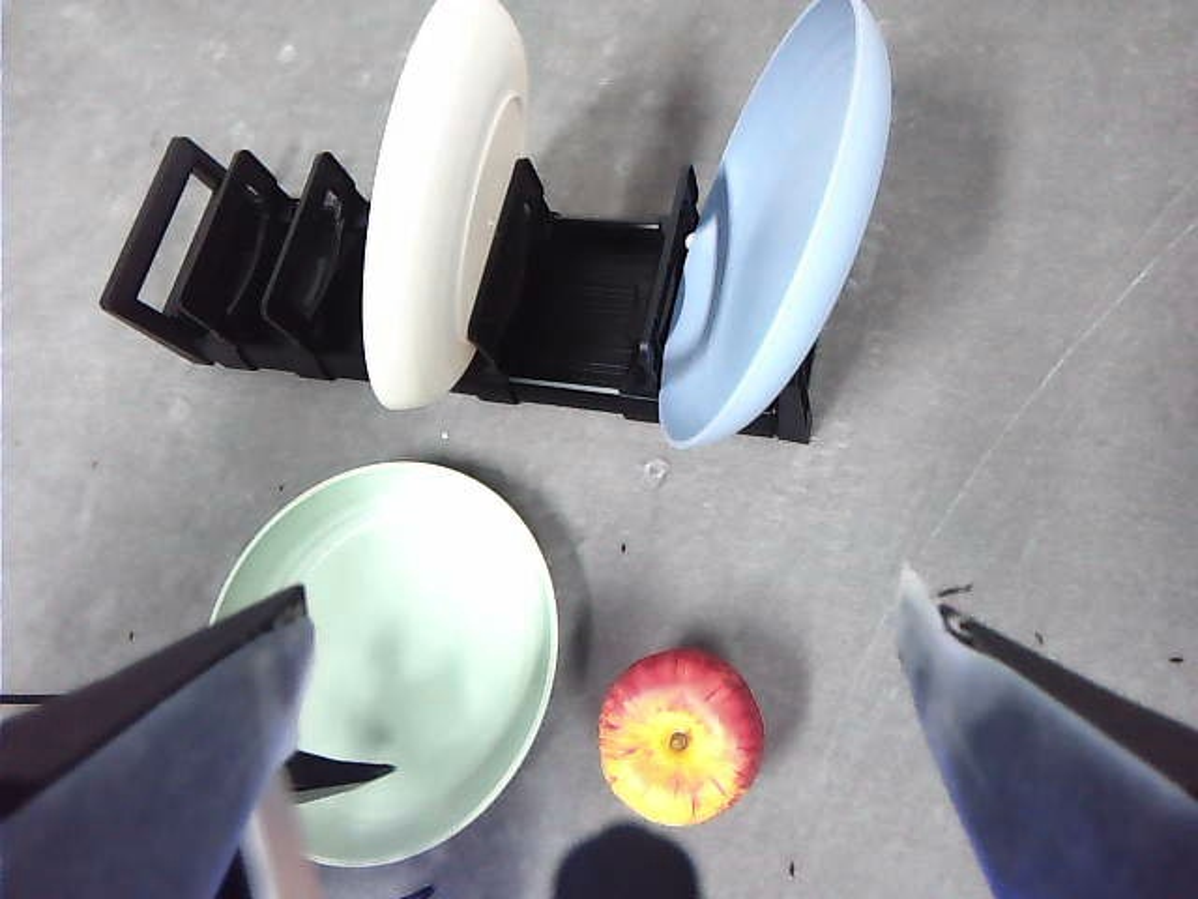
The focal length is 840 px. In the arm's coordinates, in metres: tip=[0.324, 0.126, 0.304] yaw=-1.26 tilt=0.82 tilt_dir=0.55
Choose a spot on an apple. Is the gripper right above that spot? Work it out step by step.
Apple: pixel (684, 736)
Where the gripper would land: (749, 739)
Gap right in the image ≈ -0.026 m
Gap up in the image ≈ 0.001 m
Image right, in the arm's axes = (cos(yaw), sin(yaw)) = (cos(-1.26), sin(-1.26)) = (0.306, -0.952)
Image up, in the arm's axes = (-sin(yaw), cos(yaw)) = (0.952, 0.306)
Move = gap right · image right + gap up · image up = -0.026 · (0.306, -0.952) + 0.001 · (0.952, 0.306) = (-0.007, 0.025) m
Goal = tip + move = (0.324, 0.126) + (-0.007, 0.025) = (0.317, 0.151) m
Length of the move = √((-0.007)² + 0.025²) = 0.026 m
Lined up (within 0.02 m)? 0.026 ≥ 0.02, so no
